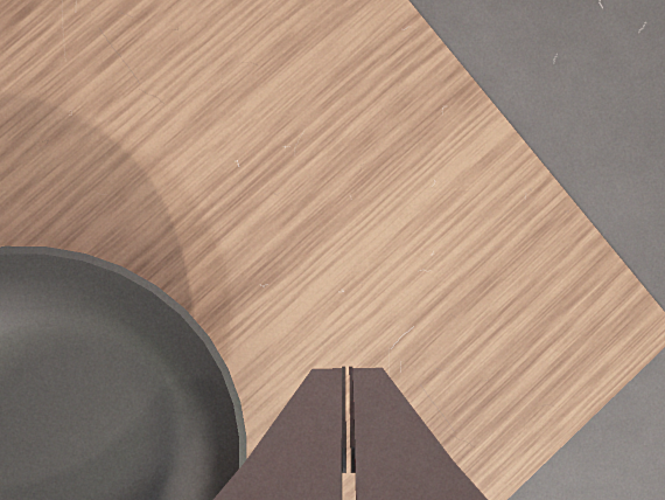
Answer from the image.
which one closer to camera, the spot at pixel (222, 394) or the spot at pixel (488, 462)?
[A] the spot at pixel (488, 462)
[B] the spot at pixel (222, 394)
B
Find the real distance, not the image one, between the spot at pixel (207, 417) and the bowl seen at (93, 394).
[A] 54 millimetres
[B] 106 millimetres
A
Depth to the bowl seen at (93, 394), please.
[A] 136 millimetres
[B] 234 millimetres
B
The spot at pixel (427, 11) is how far from the camera?
[A] 243 millimetres
[B] 550 millimetres
[C] 366 millimetres
[D] 162 millimetres
A
distance camera the spot at pixel (95, 273)
[A] 108 millimetres
[B] 55 millimetres
[C] 209 millimetres
C
What's the distance from my viewpoint to the spot at pixel (207, 417)?
[A] 145 millimetres
[B] 228 millimetres
[C] 93 millimetres
B
